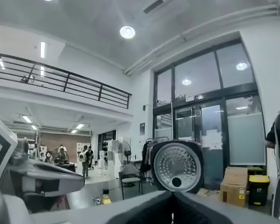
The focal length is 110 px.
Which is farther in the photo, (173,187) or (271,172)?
(271,172)

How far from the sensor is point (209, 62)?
3004 millimetres

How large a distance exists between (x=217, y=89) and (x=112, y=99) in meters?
3.785

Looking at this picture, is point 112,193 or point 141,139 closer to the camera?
point 112,193

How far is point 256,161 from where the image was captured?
1396mm

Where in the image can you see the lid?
[176, 165]

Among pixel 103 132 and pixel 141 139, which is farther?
pixel 103 132

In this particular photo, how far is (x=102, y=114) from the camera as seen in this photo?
405.8 cm

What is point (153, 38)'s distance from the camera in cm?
383.7

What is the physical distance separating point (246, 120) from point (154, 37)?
12.840 feet

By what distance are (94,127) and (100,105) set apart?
289.0cm

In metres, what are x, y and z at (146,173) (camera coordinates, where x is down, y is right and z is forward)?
(2.124, 0.146, 3.556)

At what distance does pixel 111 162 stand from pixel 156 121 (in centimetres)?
258.1

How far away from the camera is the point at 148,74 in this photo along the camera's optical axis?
15.304 ft

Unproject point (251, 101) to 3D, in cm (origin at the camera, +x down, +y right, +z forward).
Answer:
(-40.9, 255.9, 183.8)

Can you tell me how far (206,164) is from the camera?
2.299 metres

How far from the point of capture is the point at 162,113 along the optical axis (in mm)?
3920

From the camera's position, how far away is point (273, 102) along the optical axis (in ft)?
4.157
